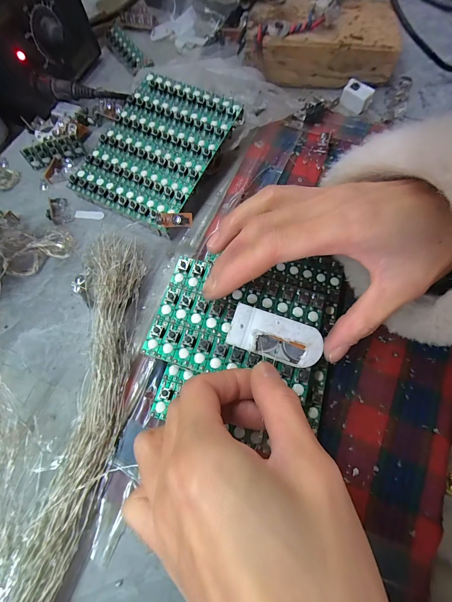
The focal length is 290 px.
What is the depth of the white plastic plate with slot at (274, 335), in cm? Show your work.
Opposite edges: (230, 323), (322, 354)
Physical size: about 5.3 cm
Apparent size = sqrt((322 - 230)^2 + (354 - 323)^2) = 97 px
Depth = focal length * physical size / apparent size = 290 * 5.3 / 97 = 15.8 cm
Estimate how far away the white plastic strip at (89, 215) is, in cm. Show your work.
Opposite edges: (74, 214), (104, 216)
Physical size: about 2.4 cm
Apparent size = sqrt((104 - 74)^2 + (216 - 214)^2) = 30 px
Depth = focal length * physical size / apparent size = 290 * 2.4 / 30 = 23.2 cm
